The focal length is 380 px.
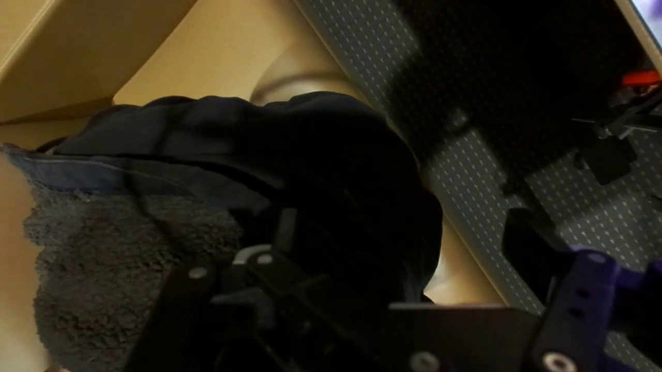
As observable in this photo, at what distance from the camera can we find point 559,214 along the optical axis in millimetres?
1105

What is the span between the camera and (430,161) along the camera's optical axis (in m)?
1.168

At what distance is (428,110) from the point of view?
1.133m

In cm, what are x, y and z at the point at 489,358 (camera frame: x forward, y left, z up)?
(8.0, -3.3, -3.6)

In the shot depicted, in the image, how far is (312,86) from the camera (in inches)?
28.97

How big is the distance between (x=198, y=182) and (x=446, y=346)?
0.172 metres

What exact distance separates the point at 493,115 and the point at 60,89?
105.4cm

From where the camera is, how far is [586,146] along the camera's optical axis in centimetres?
101.5

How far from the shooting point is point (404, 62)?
112.0cm

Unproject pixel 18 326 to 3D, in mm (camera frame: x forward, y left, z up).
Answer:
(621, 514, -229)

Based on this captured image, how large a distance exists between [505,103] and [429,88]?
0.215 metres

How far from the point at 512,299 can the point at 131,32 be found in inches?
40.21

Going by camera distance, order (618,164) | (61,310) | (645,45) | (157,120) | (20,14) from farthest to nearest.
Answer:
(618,164) > (20,14) > (645,45) > (157,120) > (61,310)

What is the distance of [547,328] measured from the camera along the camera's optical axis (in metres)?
0.077

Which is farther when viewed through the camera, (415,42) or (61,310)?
(415,42)

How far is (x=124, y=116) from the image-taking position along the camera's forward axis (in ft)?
0.978

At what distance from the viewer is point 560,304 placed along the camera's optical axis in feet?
0.289

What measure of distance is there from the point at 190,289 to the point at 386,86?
44.05 inches

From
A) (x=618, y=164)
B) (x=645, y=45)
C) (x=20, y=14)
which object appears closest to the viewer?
(x=645, y=45)

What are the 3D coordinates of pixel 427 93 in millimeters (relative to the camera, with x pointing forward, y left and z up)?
(1123, -280, 277)

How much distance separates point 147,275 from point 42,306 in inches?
2.95

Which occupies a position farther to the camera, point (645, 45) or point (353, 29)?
point (353, 29)

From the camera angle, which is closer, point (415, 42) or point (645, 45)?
point (645, 45)
